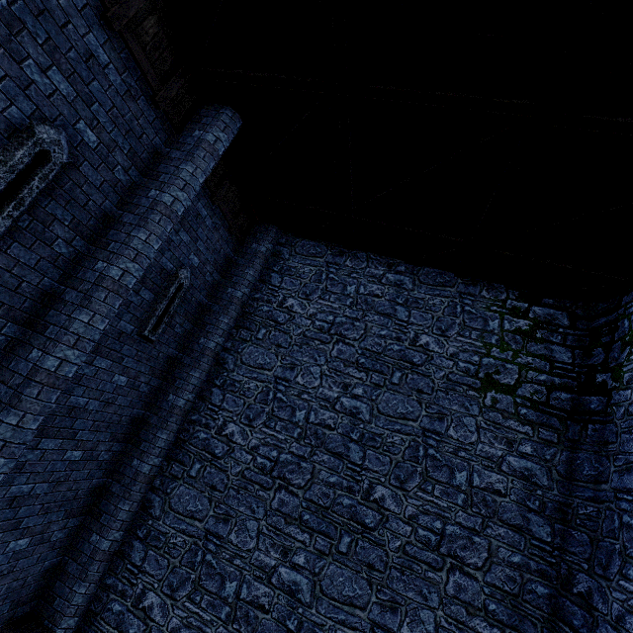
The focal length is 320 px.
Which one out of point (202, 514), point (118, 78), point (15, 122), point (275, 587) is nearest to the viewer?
point (15, 122)

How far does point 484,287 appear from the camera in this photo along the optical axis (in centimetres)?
791

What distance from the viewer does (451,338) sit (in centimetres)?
749

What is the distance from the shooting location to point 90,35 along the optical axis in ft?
13.8

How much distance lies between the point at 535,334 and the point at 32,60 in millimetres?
9737

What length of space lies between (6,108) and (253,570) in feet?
26.6

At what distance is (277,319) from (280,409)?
2.29 m

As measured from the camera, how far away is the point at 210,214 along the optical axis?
745cm

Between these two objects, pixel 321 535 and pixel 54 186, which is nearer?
pixel 54 186

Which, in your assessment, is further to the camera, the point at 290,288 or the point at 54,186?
the point at 290,288

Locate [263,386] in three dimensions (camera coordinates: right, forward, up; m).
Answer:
(-1.27, 7.62, -1.68)

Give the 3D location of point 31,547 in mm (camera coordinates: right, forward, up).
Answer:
(-5075, 5629, -4107)

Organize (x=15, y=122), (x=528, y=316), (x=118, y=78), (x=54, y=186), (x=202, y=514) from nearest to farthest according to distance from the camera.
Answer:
(x=15, y=122) < (x=54, y=186) < (x=118, y=78) < (x=202, y=514) < (x=528, y=316)

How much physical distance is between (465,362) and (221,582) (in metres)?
6.76

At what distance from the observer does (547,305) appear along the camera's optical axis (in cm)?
751

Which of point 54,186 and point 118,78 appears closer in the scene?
point 54,186

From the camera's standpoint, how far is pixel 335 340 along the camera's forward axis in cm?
785

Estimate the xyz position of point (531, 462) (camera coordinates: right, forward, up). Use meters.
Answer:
(4.27, 6.28, -2.89)

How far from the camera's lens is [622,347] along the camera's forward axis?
19.7 feet

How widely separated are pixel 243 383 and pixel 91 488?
12.0ft

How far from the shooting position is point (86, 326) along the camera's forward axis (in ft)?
14.9

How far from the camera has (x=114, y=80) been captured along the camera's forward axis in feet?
15.3

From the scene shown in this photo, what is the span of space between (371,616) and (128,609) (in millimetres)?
4691
